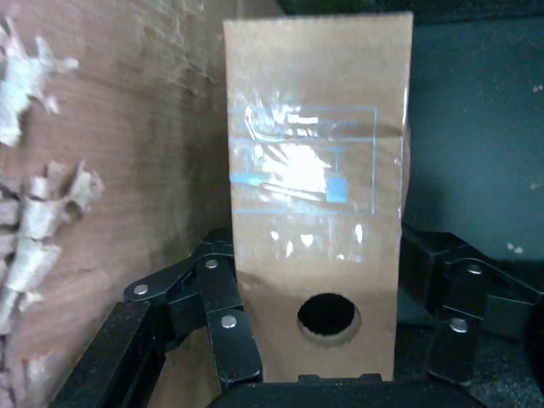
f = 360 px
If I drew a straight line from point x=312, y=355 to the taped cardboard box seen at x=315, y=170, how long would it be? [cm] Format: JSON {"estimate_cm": 6.5}
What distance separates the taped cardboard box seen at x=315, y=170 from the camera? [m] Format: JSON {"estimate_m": 0.114}
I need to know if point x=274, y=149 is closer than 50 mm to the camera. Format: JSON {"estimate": false}
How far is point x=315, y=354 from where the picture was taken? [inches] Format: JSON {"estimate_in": 5.0}
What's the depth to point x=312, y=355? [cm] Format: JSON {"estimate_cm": 12.7}
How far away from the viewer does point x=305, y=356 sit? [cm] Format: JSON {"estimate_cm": 12.7}
